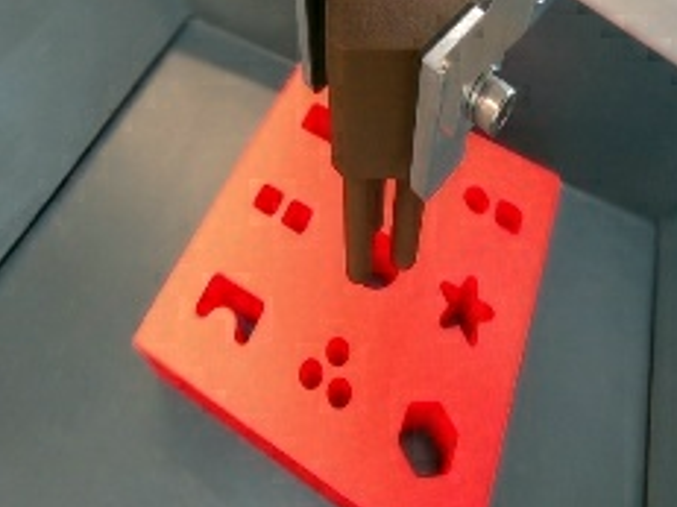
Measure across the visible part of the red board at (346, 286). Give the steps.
True size ≈ 22.9 cm
Opposite edges: (212, 206), (514, 387)
Size in the image = sqrt((514 - 212)^2 + (387 - 206)^2) = 352 px
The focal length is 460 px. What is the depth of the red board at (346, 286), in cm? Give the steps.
Distance = focal length * true size / size in the image = 460 * 22.9 / 352 = 29.9 cm
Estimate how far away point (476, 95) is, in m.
0.116
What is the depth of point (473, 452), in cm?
27.1
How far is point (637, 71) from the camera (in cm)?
35.1
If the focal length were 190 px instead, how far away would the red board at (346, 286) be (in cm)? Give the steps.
Distance = focal length * true size / size in the image = 190 * 22.9 / 352 = 12.4 cm
